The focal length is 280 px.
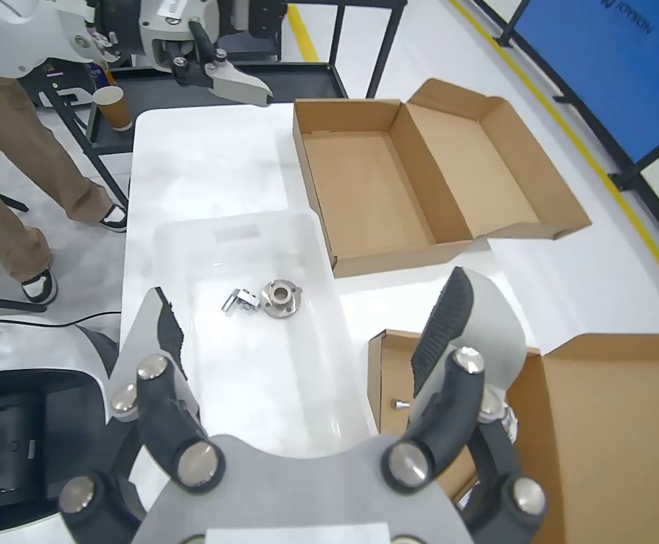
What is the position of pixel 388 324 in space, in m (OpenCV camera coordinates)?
(0.081, 0.079, 0.409)

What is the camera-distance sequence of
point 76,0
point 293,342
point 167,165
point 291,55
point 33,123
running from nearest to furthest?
point 76,0 < point 293,342 < point 167,165 < point 33,123 < point 291,55

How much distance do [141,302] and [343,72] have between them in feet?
5.372

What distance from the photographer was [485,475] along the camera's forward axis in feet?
0.246

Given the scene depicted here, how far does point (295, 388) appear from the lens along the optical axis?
1.167 feet

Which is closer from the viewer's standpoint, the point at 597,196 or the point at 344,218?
the point at 344,218

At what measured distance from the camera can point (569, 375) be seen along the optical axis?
345 millimetres

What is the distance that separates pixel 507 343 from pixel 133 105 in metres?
1.065

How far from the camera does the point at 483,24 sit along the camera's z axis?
6.801 ft

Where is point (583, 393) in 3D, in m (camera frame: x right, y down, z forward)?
(0.303, 0.147, 0.336)

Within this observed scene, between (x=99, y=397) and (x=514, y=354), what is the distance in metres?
0.736

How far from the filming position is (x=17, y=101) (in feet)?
1.867

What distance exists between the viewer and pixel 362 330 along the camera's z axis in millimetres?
398

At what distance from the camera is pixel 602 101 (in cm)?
149.1

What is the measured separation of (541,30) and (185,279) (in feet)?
8.537

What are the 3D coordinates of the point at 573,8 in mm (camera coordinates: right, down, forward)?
(1462, -1552, 1453)

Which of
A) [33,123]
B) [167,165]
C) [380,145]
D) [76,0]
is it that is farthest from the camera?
[33,123]

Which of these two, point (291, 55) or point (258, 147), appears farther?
point (291, 55)

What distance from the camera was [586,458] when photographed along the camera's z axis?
31.1 centimetres

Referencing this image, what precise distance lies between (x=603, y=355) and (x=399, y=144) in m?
0.445

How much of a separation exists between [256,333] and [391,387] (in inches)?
7.43

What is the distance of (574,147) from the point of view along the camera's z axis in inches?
64.06

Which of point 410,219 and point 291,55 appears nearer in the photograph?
point 410,219
